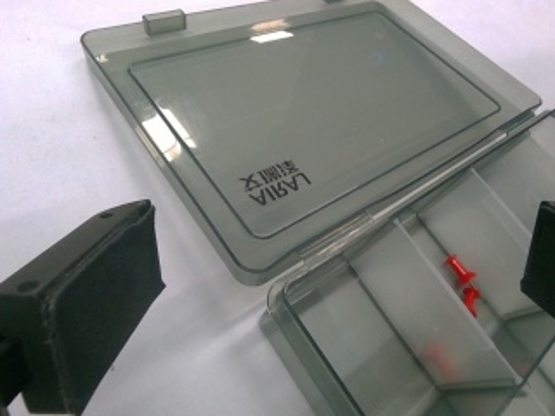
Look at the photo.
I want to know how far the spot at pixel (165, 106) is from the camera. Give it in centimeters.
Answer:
17.5
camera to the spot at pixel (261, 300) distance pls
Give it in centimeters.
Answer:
14.5
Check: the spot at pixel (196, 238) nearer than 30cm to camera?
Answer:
Yes.
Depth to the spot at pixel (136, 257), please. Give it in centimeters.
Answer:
7.9
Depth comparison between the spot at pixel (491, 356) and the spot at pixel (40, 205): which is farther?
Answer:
spot at pixel (40, 205)
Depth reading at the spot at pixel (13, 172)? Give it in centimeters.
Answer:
14.5
